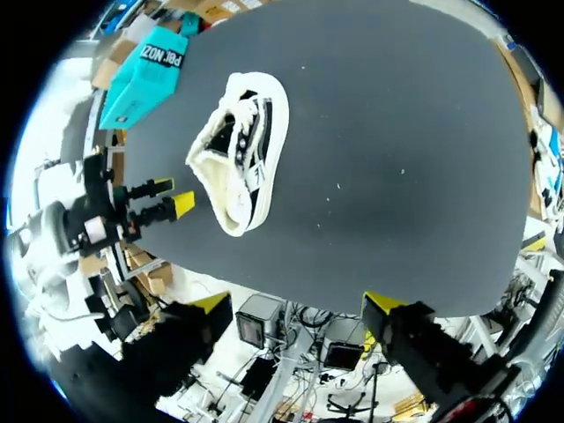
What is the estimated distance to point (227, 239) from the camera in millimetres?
342

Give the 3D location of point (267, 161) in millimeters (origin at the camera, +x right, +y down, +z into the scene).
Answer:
(-38, -88, 244)

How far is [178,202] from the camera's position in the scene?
0.213 metres

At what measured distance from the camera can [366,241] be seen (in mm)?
260

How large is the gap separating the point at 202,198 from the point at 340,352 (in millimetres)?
989

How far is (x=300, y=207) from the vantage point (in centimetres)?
28.0

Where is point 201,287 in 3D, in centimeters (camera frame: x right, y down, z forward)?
(-92.0, 61.6, 158.5)

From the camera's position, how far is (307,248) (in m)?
0.293

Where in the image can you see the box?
(145, 74)

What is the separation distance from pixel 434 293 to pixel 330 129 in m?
0.320

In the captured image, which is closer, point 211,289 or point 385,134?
point 385,134

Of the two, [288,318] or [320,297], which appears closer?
[320,297]

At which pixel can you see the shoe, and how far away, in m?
[242, 150], 0.209 m

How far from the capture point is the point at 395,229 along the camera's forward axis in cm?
24.2

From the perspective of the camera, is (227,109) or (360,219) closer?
(227,109)

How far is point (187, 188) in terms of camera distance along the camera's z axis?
351 mm

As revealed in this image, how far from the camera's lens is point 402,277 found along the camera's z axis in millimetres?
252

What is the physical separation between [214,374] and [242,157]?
3483 millimetres

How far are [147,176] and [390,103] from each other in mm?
610
